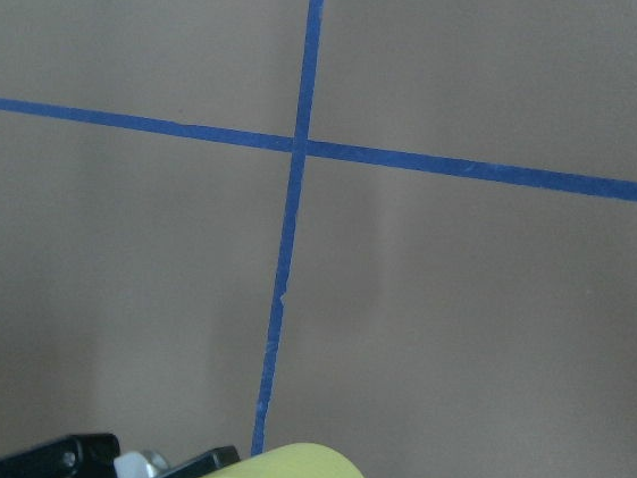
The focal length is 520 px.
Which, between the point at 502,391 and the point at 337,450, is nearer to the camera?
the point at 502,391

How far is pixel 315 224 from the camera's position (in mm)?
343

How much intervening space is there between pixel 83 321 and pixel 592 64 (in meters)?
0.407

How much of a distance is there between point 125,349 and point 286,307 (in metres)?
0.152

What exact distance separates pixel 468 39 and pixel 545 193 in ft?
0.319

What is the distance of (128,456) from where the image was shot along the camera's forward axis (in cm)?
19.3

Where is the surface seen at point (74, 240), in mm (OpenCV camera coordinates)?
(-201, 1, 430)

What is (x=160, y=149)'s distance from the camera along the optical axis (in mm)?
387

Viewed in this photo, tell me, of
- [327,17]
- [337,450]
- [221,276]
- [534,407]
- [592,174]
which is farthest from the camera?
[221,276]

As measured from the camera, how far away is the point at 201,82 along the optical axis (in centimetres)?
36.7

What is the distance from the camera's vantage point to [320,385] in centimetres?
35.3

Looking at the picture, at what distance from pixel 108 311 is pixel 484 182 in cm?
30.5

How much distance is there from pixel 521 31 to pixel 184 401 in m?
0.339

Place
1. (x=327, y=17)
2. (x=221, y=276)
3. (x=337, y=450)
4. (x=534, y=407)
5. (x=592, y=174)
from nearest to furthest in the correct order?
(x=592, y=174), (x=534, y=407), (x=327, y=17), (x=337, y=450), (x=221, y=276)

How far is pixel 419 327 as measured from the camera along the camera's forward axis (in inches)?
12.69

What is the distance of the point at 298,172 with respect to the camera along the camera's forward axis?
0.344 meters

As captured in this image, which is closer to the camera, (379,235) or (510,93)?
(510,93)

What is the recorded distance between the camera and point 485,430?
0.312 metres

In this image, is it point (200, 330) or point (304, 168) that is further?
point (200, 330)

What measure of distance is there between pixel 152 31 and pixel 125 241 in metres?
0.159

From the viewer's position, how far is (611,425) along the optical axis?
0.286 metres

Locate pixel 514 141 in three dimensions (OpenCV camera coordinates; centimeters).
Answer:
(10.9, -5.4, 29.2)

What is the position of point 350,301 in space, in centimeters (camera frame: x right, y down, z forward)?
(2.0, 4.0, 33.9)
